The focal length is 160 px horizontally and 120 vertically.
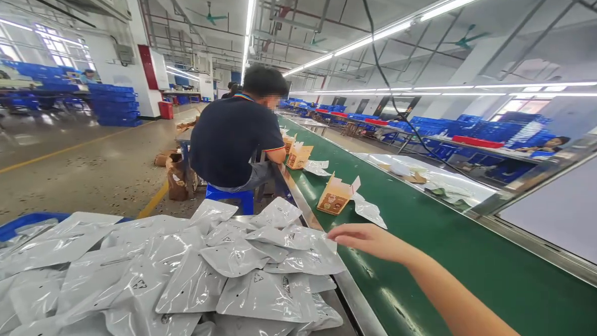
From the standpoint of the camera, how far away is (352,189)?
0.506 metres

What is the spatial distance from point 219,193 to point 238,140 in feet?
1.498

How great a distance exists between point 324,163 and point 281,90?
0.516 meters

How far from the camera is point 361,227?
0.301 m

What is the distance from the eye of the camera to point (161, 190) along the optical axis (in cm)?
144.8

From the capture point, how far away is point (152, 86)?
356.8 cm

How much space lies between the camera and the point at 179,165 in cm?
115.2

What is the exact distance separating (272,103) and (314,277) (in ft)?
2.729

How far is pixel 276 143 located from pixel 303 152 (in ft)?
0.518

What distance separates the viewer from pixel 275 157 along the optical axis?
2.680 ft

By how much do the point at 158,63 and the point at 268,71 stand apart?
4.434 metres

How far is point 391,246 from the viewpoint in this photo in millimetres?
264

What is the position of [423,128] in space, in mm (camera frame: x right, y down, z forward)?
(3587, -1523, 5205)

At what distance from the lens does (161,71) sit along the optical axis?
11.066 feet

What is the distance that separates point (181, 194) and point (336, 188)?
4.674ft

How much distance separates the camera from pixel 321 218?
54.8 centimetres

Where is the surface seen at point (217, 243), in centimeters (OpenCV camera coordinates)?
(-16.0, 19.8, 29.4)

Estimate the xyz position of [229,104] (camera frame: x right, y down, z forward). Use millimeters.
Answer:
(-311, -381, 686)
